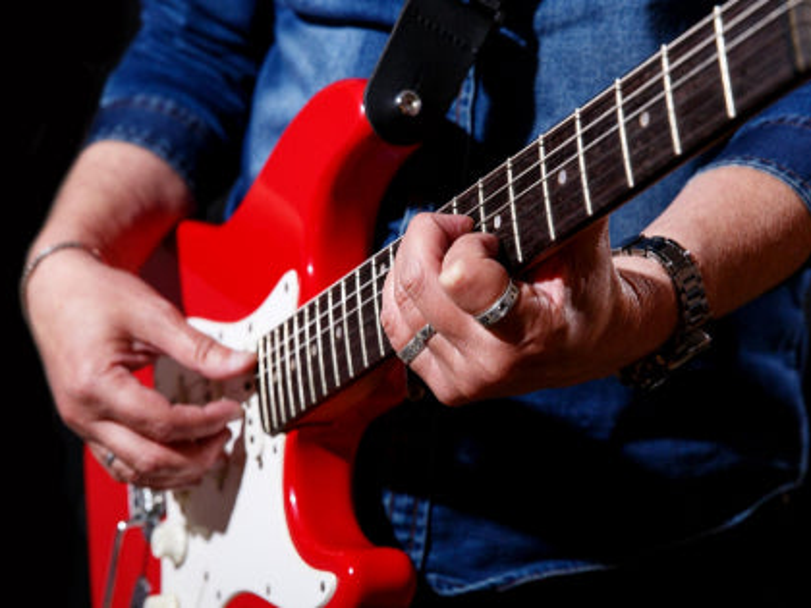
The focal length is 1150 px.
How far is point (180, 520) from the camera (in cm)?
67.0
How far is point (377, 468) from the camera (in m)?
0.619
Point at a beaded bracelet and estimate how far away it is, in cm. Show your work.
Position in the image: (45, 255)
Edges: (18, 290), (80, 242)
Size in the image = √((80 - 18)² + (290 - 242)²) = 78 px
Actual size ≈ 5.0 cm
Depth = focal length × actual size / size in the image = 1150 × 5.0 / 78 = 73.7 cm
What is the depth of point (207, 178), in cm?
78.3
